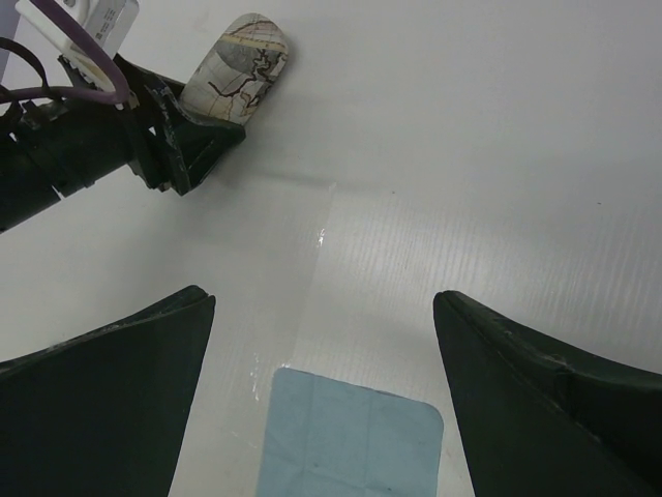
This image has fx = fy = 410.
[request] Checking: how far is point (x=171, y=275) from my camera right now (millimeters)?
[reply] About 392 mm
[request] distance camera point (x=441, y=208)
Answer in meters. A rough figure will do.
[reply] About 0.29 m
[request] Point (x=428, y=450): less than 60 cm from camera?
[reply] Yes
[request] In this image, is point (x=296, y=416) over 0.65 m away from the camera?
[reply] No
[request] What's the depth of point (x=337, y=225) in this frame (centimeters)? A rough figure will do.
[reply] About 32 cm
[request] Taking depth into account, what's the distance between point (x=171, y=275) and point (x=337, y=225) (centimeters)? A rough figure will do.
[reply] About 18 cm
